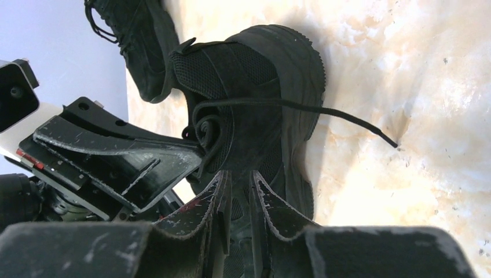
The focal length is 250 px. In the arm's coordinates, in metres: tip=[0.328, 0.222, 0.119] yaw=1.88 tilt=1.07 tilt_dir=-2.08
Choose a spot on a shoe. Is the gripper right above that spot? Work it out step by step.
Shoe: at (138, 20)
Spot straight below the gripper: (337, 151)
Error right in the picture ≈ -0.305 m
Error up in the picture ≈ 0.159 m
Picture right, in the arm's axes = (cos(yaw), sin(yaw)) = (cos(1.88), sin(1.88)) = (-0.304, 0.953)
Picture up, in the arm's axes = (-sin(yaw), cos(yaw)) = (-0.953, -0.304)
Move = error right * picture right + error up * picture up = -0.305 * (-0.304, 0.953) + 0.159 * (-0.953, -0.304) = (-0.059, -0.339) m
Target = tip + move = (0.328, 0.222) + (-0.059, -0.339) = (0.269, -0.117) m
Length of the move = sqrt((-0.059)^2 + (-0.339)^2) = 0.344 m
Lined up (within 0.02 m)? 0.344 >= 0.02, so no
